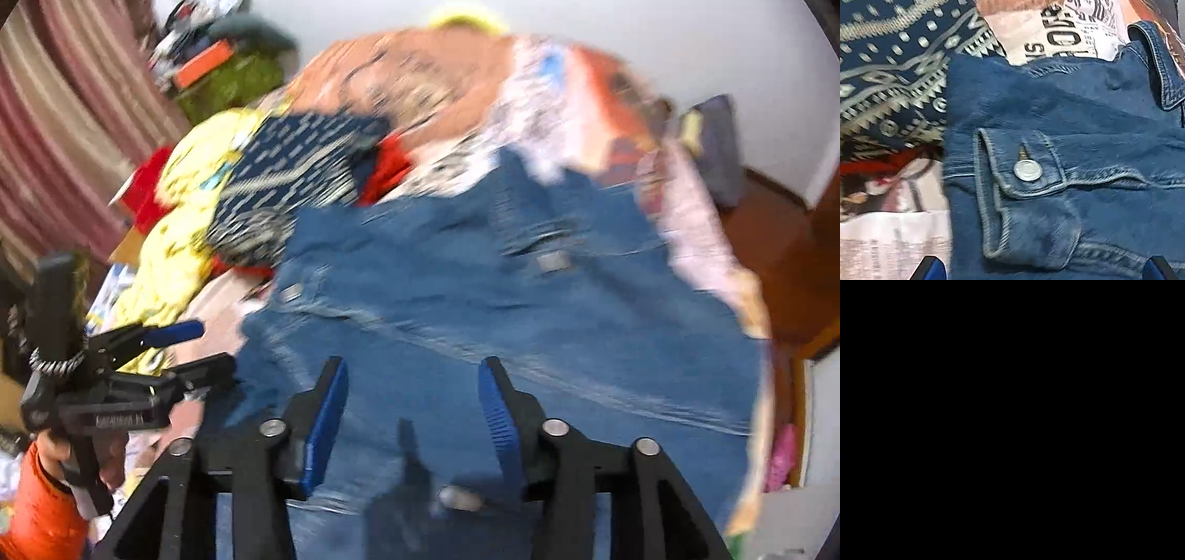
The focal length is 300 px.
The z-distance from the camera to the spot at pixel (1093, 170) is 20.7 centimetres.
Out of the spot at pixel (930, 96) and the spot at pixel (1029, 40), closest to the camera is the spot at pixel (930, 96).
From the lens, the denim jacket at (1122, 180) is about 20.7 centimetres away.
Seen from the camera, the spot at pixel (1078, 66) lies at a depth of 28.5 centimetres.
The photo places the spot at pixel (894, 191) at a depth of 21.3 centimetres.
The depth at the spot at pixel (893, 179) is 22.6 centimetres.
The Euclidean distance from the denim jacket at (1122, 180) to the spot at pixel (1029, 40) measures 21.3 centimetres.
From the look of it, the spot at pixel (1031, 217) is 16.3 centimetres from the camera.
